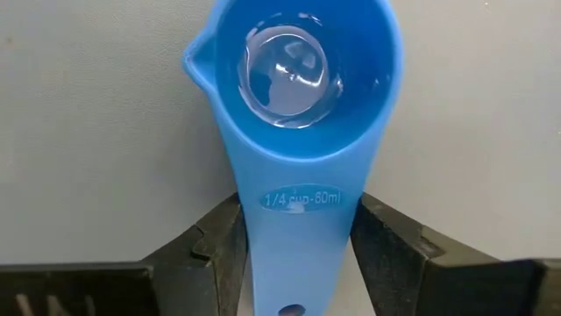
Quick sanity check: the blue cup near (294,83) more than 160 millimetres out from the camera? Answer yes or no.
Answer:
No
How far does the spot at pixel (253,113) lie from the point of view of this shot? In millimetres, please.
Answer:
Depth: 104 millimetres.
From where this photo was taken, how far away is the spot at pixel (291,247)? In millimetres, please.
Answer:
The depth is 99 millimetres.
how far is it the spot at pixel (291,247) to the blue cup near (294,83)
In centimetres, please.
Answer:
About 6.0 centimetres, straight-line.
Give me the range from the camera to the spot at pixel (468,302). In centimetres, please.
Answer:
That's 4.9 centimetres.
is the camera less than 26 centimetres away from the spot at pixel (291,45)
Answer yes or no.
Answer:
Yes
